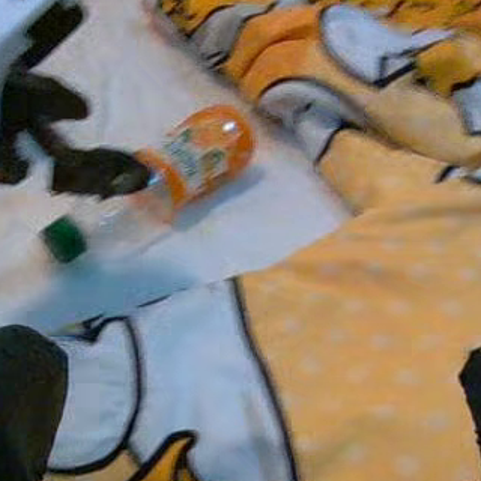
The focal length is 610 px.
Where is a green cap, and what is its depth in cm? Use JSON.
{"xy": [63, 239], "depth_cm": 40.7}
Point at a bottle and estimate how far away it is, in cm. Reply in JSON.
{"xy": [208, 149], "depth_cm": 44.4}
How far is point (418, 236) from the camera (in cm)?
37.8
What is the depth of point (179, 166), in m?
0.435
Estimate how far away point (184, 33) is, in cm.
61.0
